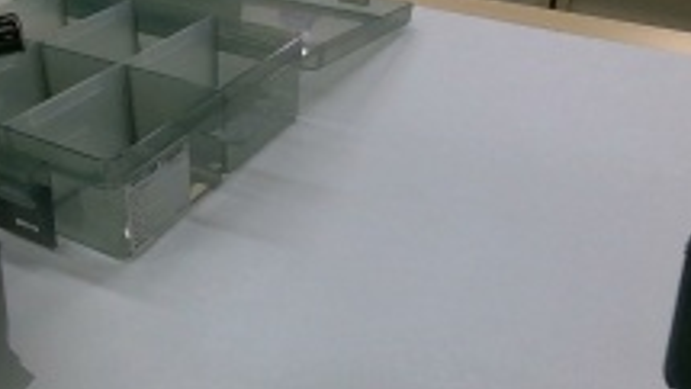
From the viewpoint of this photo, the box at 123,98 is 11 in away.
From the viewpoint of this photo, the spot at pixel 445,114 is 13 in away.
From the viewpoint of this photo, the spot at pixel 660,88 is 15 in away.
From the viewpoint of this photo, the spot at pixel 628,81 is 15 in away.
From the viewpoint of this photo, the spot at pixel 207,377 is 8 in away.
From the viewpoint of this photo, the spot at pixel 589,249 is 10 in away.
